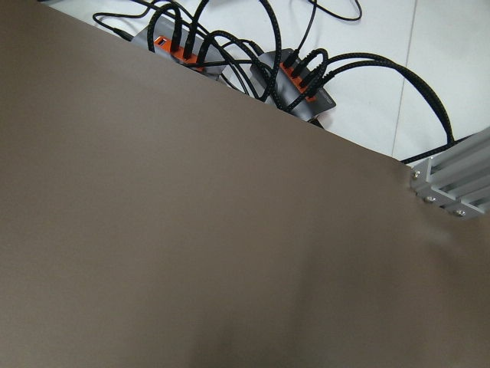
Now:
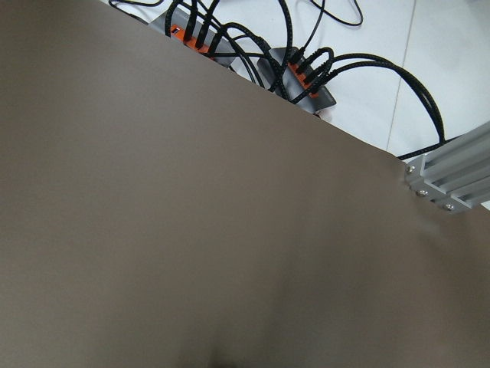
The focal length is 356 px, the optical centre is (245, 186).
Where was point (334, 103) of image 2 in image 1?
[333, 105]
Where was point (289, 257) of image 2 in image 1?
[287, 279]
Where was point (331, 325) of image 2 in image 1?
[334, 350]
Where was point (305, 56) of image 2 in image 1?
[301, 57]
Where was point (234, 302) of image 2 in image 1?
[229, 331]
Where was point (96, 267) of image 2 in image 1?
[81, 303]
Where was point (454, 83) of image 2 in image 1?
[463, 74]
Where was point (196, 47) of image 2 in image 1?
[184, 58]
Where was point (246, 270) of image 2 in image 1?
[241, 295]
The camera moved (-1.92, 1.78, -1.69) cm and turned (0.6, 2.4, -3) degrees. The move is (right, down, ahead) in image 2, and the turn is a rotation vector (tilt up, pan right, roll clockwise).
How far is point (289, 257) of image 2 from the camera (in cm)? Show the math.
Match in image 1: (287, 279)
Lens distortion: small
With the camera's turn undone = (287, 279) rotated by (-0.6, -2.4, 3) degrees = (267, 284)
Shift in y = 284 − 257 = 27 px
Pixels from centre = 284 − 186 = 98 px
Depth = (focal length × move down − pixels from centre × move ahead) ÷ shift = (356 × 1.78 − 98 × (-1.69)) ÷ 27 = (633.68 − (-165.62)) ÷ 27 = 799.3 ÷ 27 = 29.6 cm
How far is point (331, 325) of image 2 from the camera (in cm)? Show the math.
Match in image 1: (334, 350)
Lens distortion: small
With the camera's turn undone = (334, 350) rotated by (-0.6, -2.4, 3) degrees = (310, 357)
Shift in y = 357 − 325 = 32 px
Pixels from centre = 357 − 186 = 171 px
Depth = (focal length × move down − pixels from centre × move ahead) ÷ shift = (356 × 1.78 − 171 × (-1.69)) ÷ 32 = (633.68 − (-288.99)) ÷ 32 = 922.67 ÷ 32 = 28.8 cm
